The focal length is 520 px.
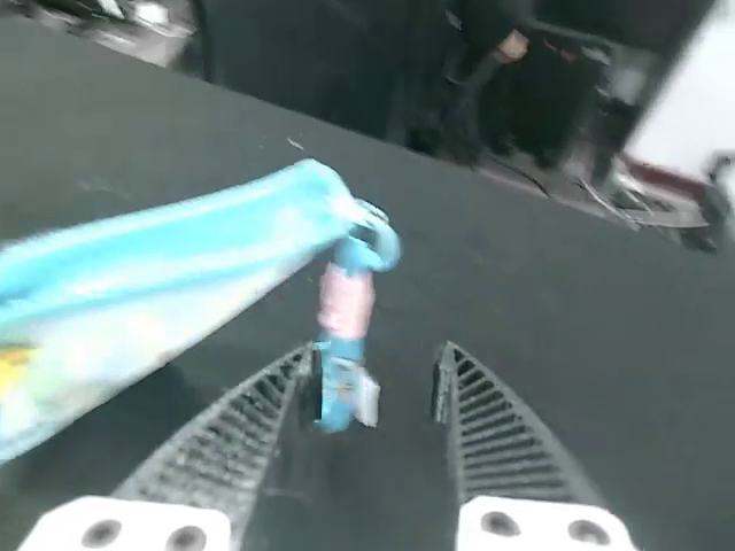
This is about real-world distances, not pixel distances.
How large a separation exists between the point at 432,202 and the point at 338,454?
221 millimetres

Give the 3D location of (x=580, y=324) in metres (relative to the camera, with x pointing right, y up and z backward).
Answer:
(0.142, -0.034, -0.364)

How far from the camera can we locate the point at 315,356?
0.438 feet

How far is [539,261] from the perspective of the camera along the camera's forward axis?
0.397 metres

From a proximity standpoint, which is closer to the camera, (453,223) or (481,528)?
(481,528)

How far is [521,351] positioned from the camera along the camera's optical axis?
34.7 cm

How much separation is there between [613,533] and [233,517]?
5.8cm

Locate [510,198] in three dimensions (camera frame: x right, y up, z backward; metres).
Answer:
(0.112, 0.066, -0.439)

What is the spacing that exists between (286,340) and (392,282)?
87 mm

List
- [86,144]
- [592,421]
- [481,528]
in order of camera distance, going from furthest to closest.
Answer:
1. [86,144]
2. [592,421]
3. [481,528]

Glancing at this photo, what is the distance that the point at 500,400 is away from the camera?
112 millimetres

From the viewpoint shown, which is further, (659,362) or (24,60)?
(24,60)

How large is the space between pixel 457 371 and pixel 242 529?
2.40 inches

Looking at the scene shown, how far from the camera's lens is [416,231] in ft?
1.338

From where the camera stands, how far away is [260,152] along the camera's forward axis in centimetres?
45.3

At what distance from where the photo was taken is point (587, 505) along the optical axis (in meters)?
0.083

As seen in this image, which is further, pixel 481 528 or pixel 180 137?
pixel 180 137

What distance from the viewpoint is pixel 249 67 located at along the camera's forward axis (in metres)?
0.762

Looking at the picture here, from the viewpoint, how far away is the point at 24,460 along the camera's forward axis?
282mm

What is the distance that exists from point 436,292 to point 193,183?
0.716ft

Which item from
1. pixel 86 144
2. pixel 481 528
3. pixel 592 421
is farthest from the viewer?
pixel 86 144

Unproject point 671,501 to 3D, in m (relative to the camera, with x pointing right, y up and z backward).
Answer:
(0.166, -0.128, -0.294)
